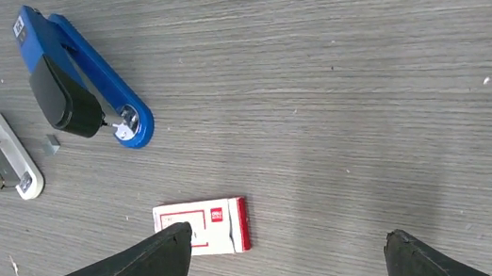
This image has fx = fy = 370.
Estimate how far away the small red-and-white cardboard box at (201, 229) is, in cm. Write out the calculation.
Actual span ≈ 3.8 cm
Opposite edges: (198, 201), (204, 254)
Span in pixels = sqrt((204 - 198)^2 + (254 - 201)^2) = 53 px
Distance = focal length * actual span / span in pixels = 370 * 3.8 / 53 = 26.5 cm
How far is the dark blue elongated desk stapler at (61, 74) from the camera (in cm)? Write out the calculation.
Actual span ≈ 13.7 cm
Opposite edges: (14, 23), (128, 147)
Span in pixels = sqrt((128 - 14)^2 + (147 - 23)^2) = 168 px
Distance = focal length * actual span / span in pixels = 370 * 13.7 / 168 = 30.2 cm
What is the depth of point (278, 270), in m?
0.26
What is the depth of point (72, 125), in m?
0.24
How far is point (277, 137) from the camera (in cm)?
25.0
